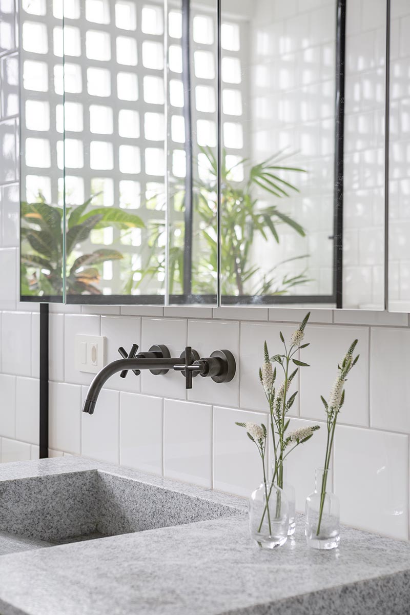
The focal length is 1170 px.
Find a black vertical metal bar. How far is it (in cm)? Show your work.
Location: (44, 381)
Opposite edges: (43, 458), (44, 303)
Apparent span = sqrt((44 - 43)**2 + (458 - 303)**2) = 155 px
Real span ~ 33.4 cm
Depth = focal length * real span / apparent span = 1170 * 33.4 / 155 = 252.1 cm
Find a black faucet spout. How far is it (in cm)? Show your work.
Location: (120, 367)
Opposite edges: (87, 391), (182, 359)
Apparent span = sqrt((182 - 87)**2 + (391 - 359)**2) = 100 px
Real span ~ 16.7 cm
Depth = focal length * real span / apparent span = 1170 * 16.7 / 100 = 195.4 cm
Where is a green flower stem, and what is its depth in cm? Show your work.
Location: (326, 470)
Opposite edges: (317, 535), (335, 412)
Apparent span = sqrt((335 - 317)**2 + (535 - 412)**2) = 124 px
Real span ~ 17.6 cm
Depth = focal length * real span / apparent span = 1170 * 17.6 / 124 = 166.1 cm
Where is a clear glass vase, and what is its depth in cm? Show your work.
Location: (323, 513)
Opposite edges: (322, 548), (323, 468)
Apparent span = sqrt((323 - 322)**2 + (548 - 468)**2) = 80 px
Real span ~ 11.4 cm
Depth = focal length * real span / apparent span = 1170 * 11.4 / 80 = 166.7 cm
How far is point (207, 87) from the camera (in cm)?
188.6
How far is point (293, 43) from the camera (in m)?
1.741
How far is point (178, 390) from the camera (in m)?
2.142
